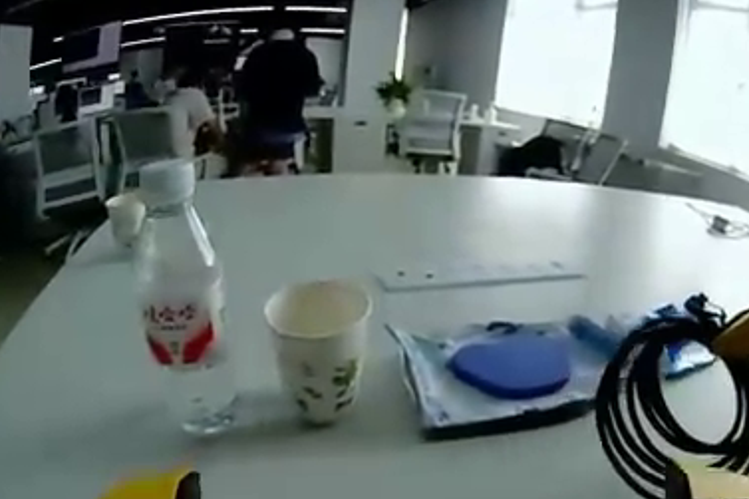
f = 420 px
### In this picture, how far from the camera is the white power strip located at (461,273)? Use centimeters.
The white power strip located at (461,273) sits about 52.2 centimeters away.

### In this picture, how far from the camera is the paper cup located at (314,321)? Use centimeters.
The paper cup located at (314,321) sits about 28.9 centimeters away.

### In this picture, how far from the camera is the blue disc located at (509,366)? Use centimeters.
The blue disc located at (509,366) sits about 33.8 centimeters away.

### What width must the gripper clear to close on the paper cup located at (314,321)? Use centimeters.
About 5.6 centimeters, judging by the image.

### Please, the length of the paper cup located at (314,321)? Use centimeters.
About 9.8 centimeters.

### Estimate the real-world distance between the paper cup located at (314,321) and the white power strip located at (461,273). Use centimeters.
About 26.9 centimeters.

